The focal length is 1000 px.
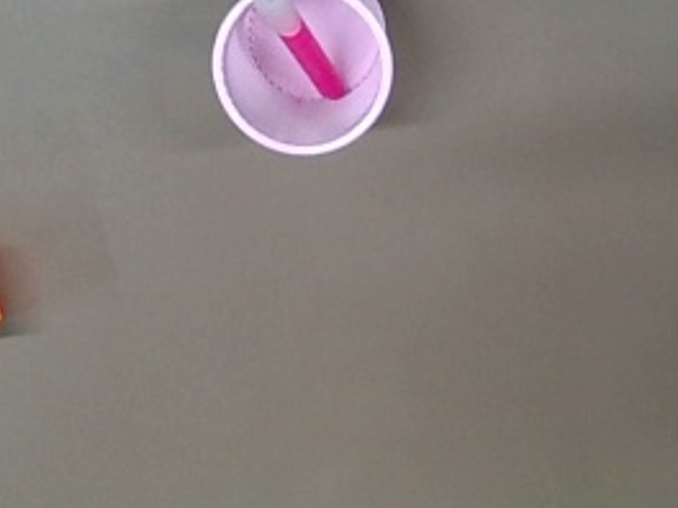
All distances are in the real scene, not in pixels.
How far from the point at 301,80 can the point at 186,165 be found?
0.302 feet

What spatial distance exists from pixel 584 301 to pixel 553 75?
0.151m

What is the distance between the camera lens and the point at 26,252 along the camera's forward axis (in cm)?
64.5

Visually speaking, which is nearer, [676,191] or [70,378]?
[676,191]

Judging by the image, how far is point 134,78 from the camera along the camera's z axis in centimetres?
59.9

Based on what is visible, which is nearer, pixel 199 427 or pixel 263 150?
pixel 263 150

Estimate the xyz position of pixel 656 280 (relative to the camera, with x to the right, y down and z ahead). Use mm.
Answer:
(204, 17, 629)

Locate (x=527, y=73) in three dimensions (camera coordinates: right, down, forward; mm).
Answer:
(112, -108, 583)

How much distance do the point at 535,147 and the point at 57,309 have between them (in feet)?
1.062

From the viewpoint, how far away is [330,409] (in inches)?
26.69

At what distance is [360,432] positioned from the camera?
2.243 ft

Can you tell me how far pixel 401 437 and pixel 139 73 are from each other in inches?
11.66

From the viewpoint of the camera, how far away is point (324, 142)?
0.512 meters

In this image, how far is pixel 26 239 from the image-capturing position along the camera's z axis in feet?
2.107

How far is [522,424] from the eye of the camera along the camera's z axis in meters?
0.674

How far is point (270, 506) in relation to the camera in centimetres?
71.0

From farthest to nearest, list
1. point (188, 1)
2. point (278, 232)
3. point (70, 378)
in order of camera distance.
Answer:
point (70, 378), point (278, 232), point (188, 1)

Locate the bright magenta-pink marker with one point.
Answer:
[294, 47]
